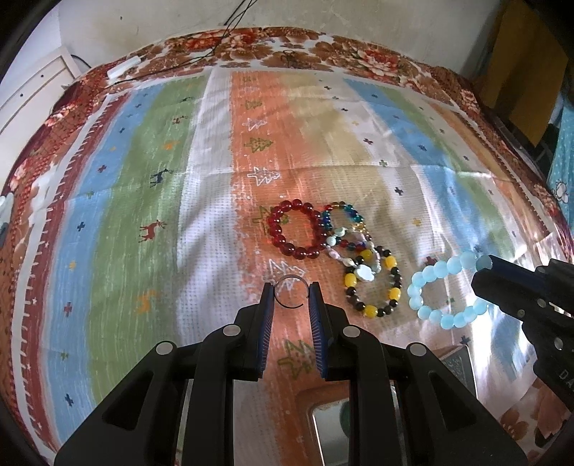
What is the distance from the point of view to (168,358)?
0.191 ft

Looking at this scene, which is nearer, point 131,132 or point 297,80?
point 131,132

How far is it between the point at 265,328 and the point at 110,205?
285 mm

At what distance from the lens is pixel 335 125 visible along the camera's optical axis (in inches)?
14.12

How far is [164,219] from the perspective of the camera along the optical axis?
0.741 ft

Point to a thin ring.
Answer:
[291, 291]

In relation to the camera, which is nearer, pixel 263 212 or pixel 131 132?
pixel 263 212

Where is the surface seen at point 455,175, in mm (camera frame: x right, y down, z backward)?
(343, -127, -352)

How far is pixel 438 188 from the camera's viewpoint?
1.034 ft

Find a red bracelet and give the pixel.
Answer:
[295, 229]

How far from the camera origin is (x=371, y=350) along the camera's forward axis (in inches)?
2.57

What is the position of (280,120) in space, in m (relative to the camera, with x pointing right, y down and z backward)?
(-0.019, -0.205, -0.350)

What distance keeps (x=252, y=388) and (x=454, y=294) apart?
255mm

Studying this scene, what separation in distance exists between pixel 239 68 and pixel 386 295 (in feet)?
2.10

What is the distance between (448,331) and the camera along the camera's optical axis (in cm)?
19.2

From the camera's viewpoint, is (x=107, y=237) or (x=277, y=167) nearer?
(x=107, y=237)

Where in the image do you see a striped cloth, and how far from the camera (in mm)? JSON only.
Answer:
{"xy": [144, 201], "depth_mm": 233}

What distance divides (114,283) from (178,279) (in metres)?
0.08

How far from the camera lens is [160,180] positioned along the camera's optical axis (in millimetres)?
252

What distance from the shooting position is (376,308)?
201mm
